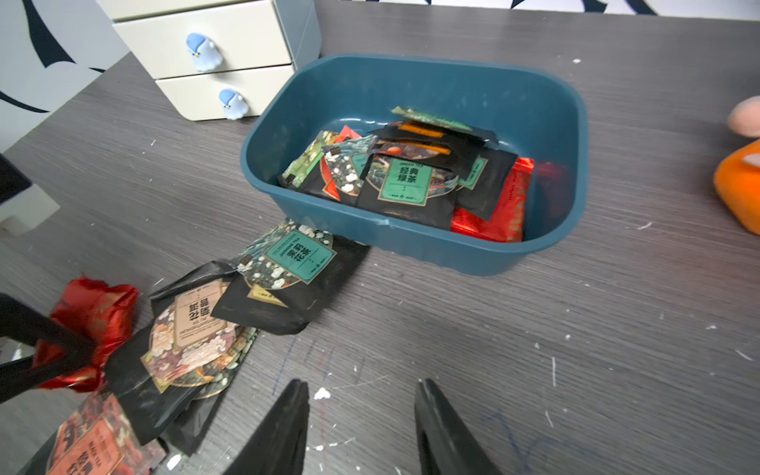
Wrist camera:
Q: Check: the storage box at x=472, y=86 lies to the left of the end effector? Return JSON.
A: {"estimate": false}
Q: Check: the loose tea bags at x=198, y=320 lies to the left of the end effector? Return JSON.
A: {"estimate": true}
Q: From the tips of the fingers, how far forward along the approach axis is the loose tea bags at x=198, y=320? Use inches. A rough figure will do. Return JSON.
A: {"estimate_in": 4}
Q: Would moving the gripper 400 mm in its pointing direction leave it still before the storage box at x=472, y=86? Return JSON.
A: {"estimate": false}
